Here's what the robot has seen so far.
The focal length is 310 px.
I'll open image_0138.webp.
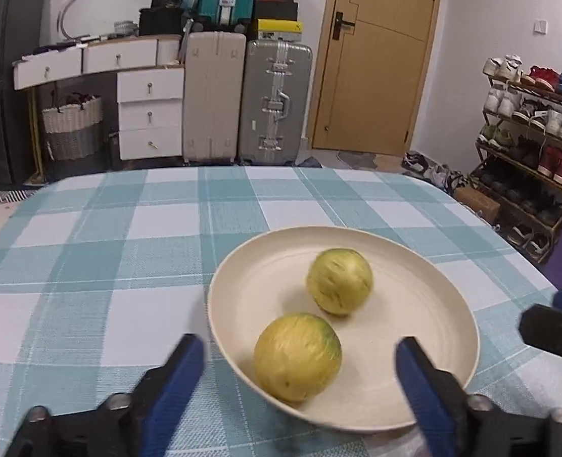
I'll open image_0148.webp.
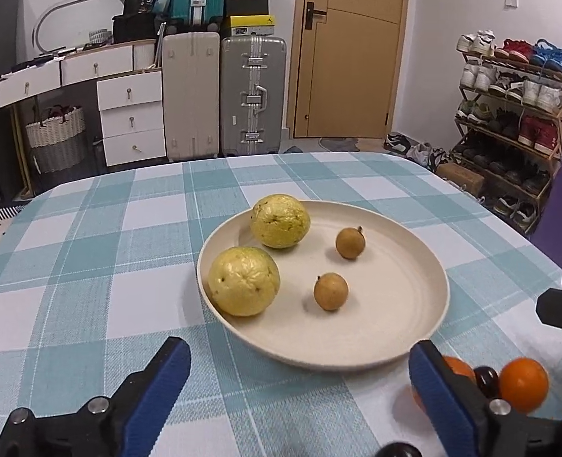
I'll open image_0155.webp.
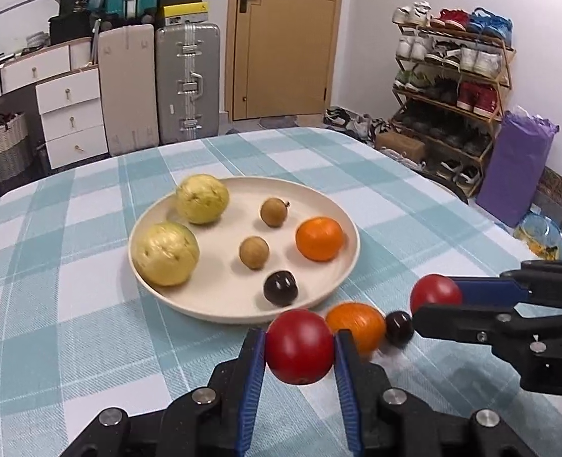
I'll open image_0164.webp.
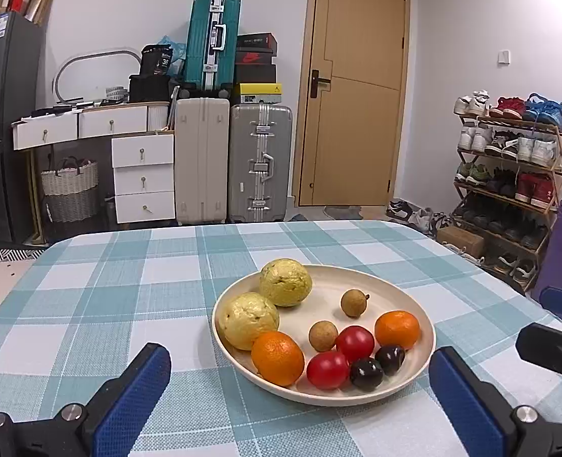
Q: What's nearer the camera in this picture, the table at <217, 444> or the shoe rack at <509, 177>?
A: the table
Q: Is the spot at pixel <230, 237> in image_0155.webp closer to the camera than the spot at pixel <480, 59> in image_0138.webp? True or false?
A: true
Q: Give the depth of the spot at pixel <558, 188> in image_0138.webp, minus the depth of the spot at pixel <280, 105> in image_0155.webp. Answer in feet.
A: -5.6 feet
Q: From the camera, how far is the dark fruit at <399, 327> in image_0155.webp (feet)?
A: 0.7 feet
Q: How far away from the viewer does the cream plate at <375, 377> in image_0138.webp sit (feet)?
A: 0.7 feet
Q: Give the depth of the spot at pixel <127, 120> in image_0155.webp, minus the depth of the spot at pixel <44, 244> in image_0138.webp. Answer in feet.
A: 4.1 feet
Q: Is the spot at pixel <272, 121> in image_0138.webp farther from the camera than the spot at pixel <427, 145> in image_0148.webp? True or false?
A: false
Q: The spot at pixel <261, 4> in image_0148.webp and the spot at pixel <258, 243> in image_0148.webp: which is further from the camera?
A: the spot at pixel <261, 4> in image_0148.webp
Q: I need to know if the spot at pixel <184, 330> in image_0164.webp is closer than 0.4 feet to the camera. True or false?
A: false
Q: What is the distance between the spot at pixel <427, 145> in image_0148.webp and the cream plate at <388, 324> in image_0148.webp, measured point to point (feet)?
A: 8.7 feet
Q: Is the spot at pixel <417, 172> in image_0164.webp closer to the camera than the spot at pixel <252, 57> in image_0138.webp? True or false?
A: false
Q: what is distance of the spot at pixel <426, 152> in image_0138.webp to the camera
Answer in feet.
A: 9.8 feet
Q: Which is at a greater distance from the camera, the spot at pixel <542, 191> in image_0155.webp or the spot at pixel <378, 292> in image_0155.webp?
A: the spot at pixel <542, 191> in image_0155.webp
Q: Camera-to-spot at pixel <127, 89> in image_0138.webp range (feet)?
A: 4.6 feet
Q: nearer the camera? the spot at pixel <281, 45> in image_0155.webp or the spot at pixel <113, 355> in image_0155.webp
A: the spot at pixel <113, 355> in image_0155.webp
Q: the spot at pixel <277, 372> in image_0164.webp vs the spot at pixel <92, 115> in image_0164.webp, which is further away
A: the spot at pixel <92, 115> in image_0164.webp
